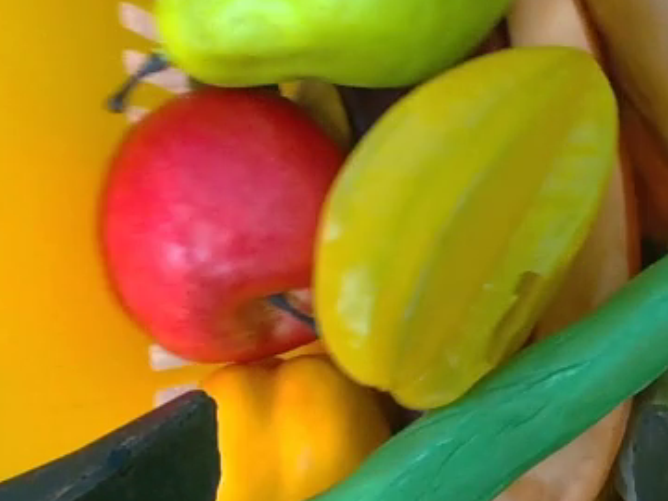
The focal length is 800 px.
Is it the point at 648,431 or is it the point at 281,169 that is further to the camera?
the point at 281,169

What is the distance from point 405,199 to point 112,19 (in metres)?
0.118

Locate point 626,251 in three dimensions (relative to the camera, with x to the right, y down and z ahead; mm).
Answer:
(79, 0, 206)

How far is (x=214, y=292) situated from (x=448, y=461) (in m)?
0.076

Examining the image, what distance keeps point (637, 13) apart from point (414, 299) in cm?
9.4

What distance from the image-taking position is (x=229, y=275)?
8.33 inches

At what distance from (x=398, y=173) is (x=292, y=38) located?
4.2 centimetres

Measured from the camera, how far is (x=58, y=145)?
0.226m

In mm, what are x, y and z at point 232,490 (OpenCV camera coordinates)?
(-27, 66, 219)

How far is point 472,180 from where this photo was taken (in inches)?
6.93

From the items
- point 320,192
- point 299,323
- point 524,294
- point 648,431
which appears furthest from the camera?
point 299,323

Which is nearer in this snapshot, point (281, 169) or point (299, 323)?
point (281, 169)

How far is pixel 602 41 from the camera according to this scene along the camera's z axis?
212 mm

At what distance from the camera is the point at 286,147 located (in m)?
0.211

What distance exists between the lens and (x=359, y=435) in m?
0.226

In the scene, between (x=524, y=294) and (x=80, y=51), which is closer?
(x=524, y=294)

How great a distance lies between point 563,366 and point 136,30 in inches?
6.34

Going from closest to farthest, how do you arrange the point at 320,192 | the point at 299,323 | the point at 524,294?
the point at 524,294
the point at 320,192
the point at 299,323

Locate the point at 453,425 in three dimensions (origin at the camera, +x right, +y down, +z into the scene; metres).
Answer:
(0.028, 0.041, 0.183)

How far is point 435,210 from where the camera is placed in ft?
0.576

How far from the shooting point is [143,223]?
8.44 inches

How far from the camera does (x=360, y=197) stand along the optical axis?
0.184m

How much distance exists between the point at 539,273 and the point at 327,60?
72 mm
